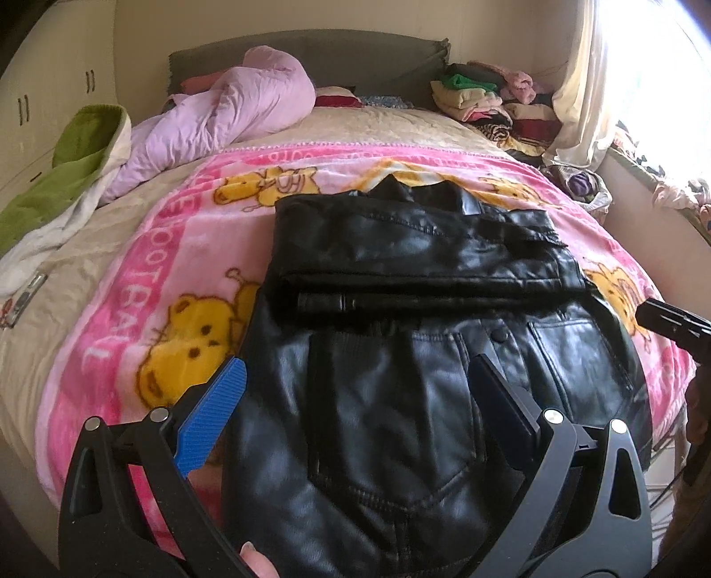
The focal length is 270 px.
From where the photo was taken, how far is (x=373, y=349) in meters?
0.22

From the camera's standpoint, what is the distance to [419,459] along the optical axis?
0.15 m

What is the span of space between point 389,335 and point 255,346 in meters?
0.11

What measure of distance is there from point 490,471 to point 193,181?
665 mm

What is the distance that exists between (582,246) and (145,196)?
1005mm

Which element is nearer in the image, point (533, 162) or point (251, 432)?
point (251, 432)

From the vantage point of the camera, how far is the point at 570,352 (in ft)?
0.72

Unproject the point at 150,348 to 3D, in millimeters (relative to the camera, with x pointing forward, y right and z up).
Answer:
(200, -192, -60)

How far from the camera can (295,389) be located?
7.40 inches

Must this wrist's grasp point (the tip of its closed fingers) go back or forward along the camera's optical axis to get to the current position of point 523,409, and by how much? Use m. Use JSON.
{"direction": "back", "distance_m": 0.062}

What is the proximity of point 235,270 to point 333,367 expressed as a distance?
6.97 inches

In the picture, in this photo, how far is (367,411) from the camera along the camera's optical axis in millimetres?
176

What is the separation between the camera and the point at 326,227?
30.8cm

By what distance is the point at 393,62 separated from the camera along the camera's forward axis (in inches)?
57.92

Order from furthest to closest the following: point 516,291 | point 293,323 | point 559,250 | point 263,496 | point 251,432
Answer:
point 559,250 > point 516,291 > point 293,323 > point 251,432 > point 263,496

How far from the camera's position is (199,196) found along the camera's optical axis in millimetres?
424

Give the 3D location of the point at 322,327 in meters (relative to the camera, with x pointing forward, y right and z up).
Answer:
(0.239, -0.029, -0.038)

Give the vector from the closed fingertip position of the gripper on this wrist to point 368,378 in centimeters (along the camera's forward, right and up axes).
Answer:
(6.5, 1.0, -3.5)

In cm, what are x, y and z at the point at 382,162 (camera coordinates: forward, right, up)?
(58.0, 6.3, 27.6)

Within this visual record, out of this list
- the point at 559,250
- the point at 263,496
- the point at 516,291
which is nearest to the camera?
the point at 263,496

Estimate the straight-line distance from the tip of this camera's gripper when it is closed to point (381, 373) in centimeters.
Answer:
7.8

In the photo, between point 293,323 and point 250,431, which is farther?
point 293,323

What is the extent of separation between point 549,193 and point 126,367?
3.050 ft

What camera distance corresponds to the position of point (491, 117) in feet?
4.33

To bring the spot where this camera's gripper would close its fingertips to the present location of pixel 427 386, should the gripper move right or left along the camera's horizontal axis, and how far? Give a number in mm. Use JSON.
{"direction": "right", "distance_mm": 54}

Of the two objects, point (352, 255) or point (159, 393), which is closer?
point (159, 393)

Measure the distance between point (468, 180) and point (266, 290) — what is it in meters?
0.50
